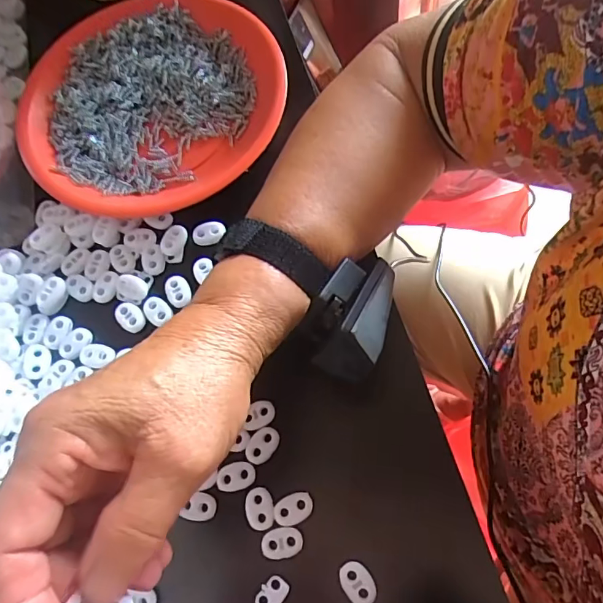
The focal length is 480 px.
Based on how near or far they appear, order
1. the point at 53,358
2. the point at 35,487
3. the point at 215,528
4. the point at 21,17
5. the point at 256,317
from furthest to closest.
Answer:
the point at 21,17 > the point at 53,358 > the point at 215,528 > the point at 256,317 > the point at 35,487

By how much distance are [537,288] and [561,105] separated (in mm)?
143

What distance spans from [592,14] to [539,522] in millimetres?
304

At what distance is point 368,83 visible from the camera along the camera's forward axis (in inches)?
10.88

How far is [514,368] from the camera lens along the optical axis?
1.102ft

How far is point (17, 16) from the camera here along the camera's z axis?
1.416 ft

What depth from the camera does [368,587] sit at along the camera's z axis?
245 mm

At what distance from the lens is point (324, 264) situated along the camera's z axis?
24.9cm

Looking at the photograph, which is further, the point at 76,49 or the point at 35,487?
the point at 76,49

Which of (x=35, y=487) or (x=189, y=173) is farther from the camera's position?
(x=189, y=173)

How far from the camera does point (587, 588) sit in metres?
0.274

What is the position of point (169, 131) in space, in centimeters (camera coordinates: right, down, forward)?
(-9.8, -12.7, 36.9)

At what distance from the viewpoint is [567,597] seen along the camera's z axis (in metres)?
0.307

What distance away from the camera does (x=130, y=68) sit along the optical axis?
380mm

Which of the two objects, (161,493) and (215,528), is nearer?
(161,493)

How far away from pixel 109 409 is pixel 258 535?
136mm

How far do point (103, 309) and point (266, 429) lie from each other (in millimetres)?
138

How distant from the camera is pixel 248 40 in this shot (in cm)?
36.8

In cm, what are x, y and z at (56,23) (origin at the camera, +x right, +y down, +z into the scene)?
(-21.0, -23.9, 43.6)

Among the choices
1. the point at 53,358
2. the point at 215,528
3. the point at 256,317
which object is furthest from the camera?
the point at 53,358

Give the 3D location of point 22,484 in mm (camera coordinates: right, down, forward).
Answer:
(-93, 62, 165)

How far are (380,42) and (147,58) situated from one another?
192mm

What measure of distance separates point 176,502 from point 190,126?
0.928 ft
